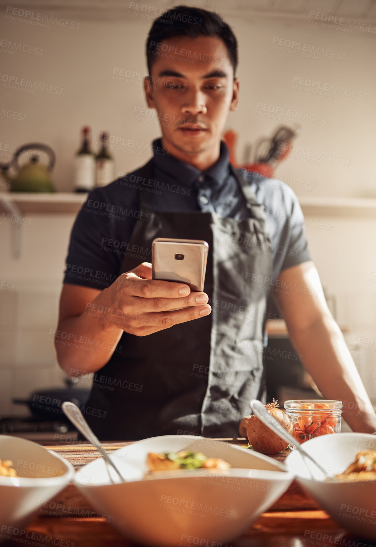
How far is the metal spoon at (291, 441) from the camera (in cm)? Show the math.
Edge pixels: (253, 399), (327, 478)
Real size across the line of sight: about 12.5 cm
Apparent size = sqrt((327 - 253)^2 + (478 - 399)^2) = 108 px
Focal length: about 450 px
Depth = focal length * real size / apparent size = 450 * 12.5 / 108 = 52.1 cm
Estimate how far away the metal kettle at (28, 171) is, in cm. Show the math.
Edge pixels: (0, 163), (55, 163)
Real size across the line of sight: about 28.6 cm
Apparent size = 55 - 0 = 55 px
Depth = focal length * real size / apparent size = 450 * 28.6 / 55 = 234.0 cm
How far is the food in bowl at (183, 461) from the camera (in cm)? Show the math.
Edge pixels: (146, 463), (226, 461)
Real size across the line of sight: about 8.1 cm
Apparent size = sqrt((226 - 146)^2 + (463 - 461)^2) = 80 px
Depth = focal length * real size / apparent size = 450 * 8.1 / 80 = 45.6 cm
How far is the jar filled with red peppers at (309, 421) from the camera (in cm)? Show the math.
Edge pixels: (285, 411), (342, 411)
Real size across the line of sight: about 9.3 cm
Apparent size = 342 - 285 = 57 px
Depth = focal length * real size / apparent size = 450 * 9.3 / 57 = 73.4 cm
